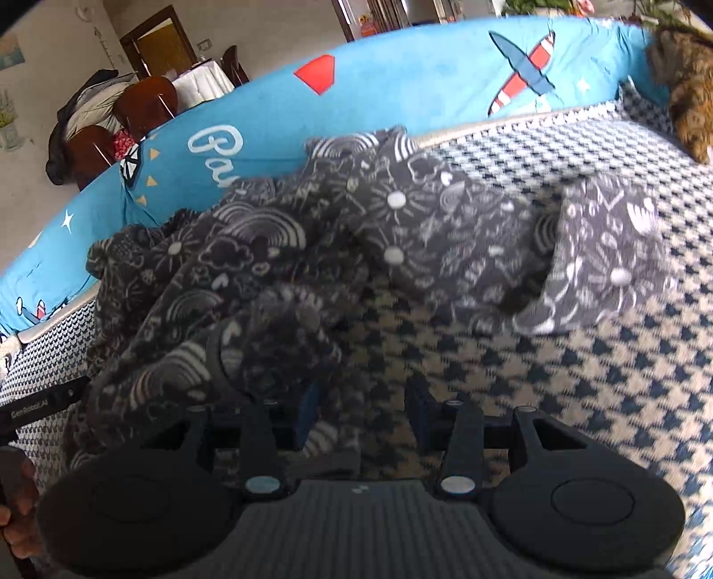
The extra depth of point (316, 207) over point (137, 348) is 8.2 cm.
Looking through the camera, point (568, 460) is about 5.6 cm away.
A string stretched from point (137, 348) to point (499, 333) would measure 26.9 cm.
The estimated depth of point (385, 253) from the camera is 25.8 cm.
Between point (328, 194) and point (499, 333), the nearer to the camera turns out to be point (499, 333).
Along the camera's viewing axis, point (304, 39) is 286.0 cm out.
